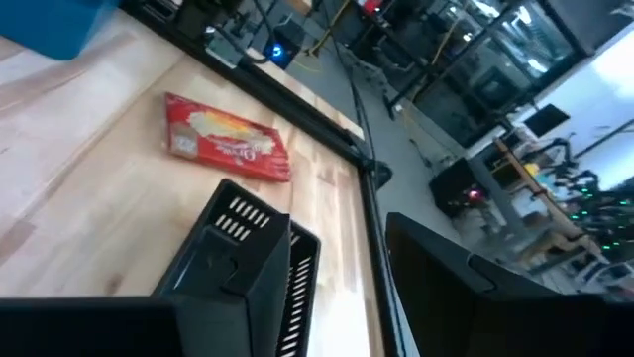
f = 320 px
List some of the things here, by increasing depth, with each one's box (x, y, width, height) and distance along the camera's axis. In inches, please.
1. black plastic basket: [154, 178, 167, 179], 11.7 in
2. red snack package: [165, 93, 125, 88], 14.4 in
3. black monitor: [524, 104, 46, 33], 138.9 in

